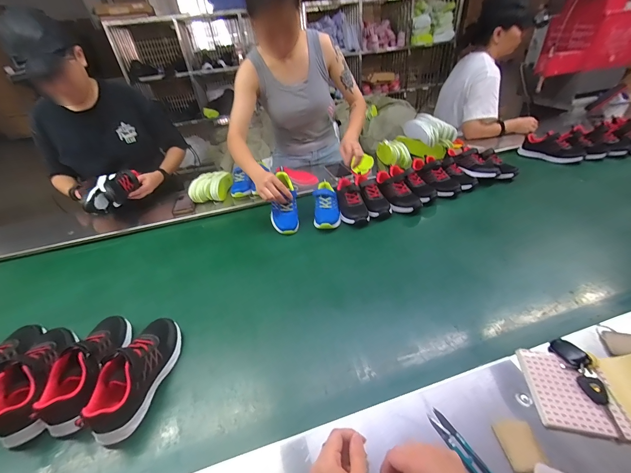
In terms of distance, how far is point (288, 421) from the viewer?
465mm

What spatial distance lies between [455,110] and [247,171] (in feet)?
3.553

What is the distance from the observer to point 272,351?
55.9 cm

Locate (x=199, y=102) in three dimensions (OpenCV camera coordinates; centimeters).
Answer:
(-99.8, -116.0, 242.0)

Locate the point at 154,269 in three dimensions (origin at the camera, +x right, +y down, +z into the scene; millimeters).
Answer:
(-439, 90, 767)

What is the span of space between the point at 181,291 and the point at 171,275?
7.1cm

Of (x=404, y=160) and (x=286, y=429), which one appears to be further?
(x=404, y=160)

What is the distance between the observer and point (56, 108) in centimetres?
95.3

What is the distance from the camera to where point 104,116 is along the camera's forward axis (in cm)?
101.9

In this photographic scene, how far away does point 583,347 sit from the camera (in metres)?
0.482

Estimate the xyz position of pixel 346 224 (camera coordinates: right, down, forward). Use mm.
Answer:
(96, -39, 887)

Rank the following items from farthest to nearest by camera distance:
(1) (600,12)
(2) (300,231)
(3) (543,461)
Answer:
(1) (600,12), (2) (300,231), (3) (543,461)

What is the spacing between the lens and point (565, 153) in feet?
3.514

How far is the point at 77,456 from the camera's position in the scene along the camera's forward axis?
45.3cm

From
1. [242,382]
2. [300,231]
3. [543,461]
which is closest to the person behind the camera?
[543,461]

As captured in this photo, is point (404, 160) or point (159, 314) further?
point (404, 160)

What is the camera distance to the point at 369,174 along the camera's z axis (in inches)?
43.38

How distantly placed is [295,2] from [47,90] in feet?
2.699

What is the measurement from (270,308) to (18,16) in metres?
1.019

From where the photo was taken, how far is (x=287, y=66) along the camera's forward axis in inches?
38.16

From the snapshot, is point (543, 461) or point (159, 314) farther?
point (159, 314)

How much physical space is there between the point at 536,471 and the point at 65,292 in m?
1.038

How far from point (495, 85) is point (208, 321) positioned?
1.441 m
